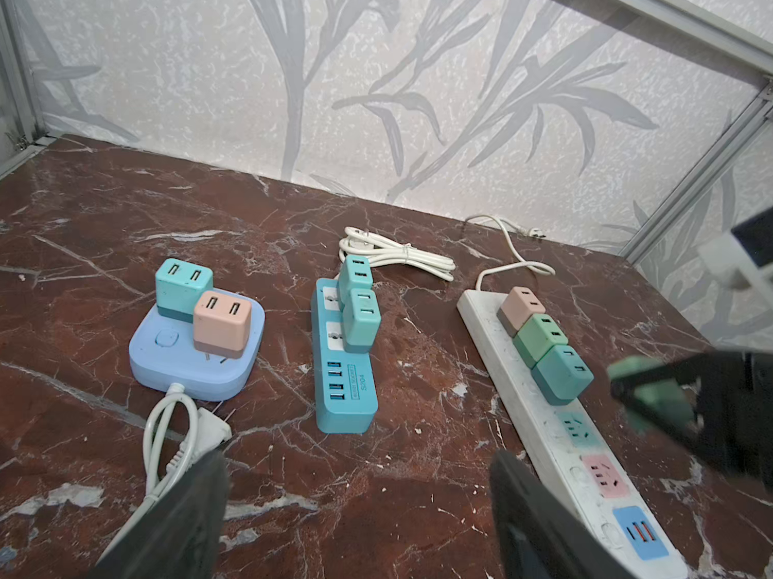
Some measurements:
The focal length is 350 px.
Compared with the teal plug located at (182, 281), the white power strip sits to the right in the photo.
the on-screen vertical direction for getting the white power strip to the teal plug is up
